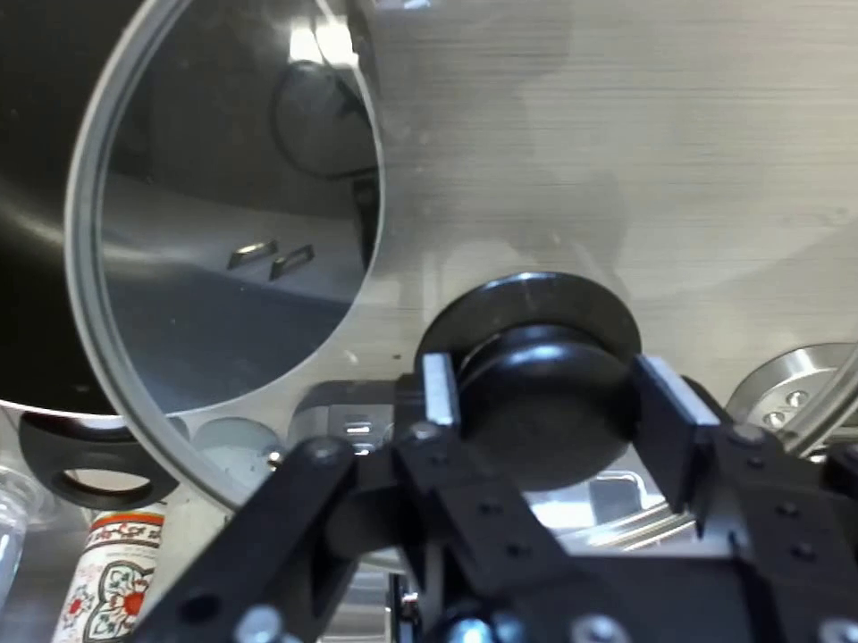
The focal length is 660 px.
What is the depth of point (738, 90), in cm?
32.2
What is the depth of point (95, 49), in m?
0.292
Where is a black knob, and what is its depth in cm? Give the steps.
Pixel: (547, 400)
Edge pixels: (539, 324), (556, 488)
Size in the image = √((556 - 539)² + (488 - 324)²) = 165 px
True size ≈ 4.2 cm
Depth = focal length · true size / size in the image = 660 · 4.2 / 165 = 16.8 cm
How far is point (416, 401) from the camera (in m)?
0.146
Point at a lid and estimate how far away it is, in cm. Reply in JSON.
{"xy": [753, 221], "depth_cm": 37.7}
